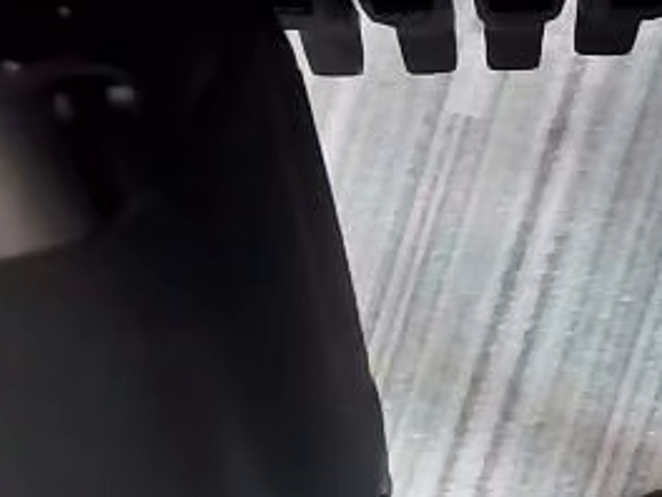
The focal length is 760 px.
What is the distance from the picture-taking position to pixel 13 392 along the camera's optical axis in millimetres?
48

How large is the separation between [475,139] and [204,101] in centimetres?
58.0

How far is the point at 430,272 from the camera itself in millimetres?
629

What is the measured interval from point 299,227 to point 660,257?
0.545m

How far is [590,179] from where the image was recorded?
563 millimetres

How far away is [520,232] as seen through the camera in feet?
1.936

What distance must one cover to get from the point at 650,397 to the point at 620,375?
0.086 feet

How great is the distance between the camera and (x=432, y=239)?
2.057 ft

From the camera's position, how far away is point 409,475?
641 mm

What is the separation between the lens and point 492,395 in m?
0.605

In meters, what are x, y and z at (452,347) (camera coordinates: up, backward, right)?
(-0.081, -0.620, 0.100)

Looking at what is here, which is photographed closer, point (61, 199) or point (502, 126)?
point (61, 199)

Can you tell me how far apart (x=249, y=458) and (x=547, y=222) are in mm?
557

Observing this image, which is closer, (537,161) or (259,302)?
(259,302)

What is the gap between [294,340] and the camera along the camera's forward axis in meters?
0.053

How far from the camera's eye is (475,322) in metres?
0.611

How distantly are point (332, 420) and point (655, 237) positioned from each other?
1.778 feet

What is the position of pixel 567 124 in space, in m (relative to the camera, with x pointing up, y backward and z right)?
(0.097, -0.569, 0.186)

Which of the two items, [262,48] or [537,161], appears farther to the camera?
[537,161]

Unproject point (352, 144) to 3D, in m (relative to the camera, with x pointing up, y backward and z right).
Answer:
(0.092, -0.663, 0.019)

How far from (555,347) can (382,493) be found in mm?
537
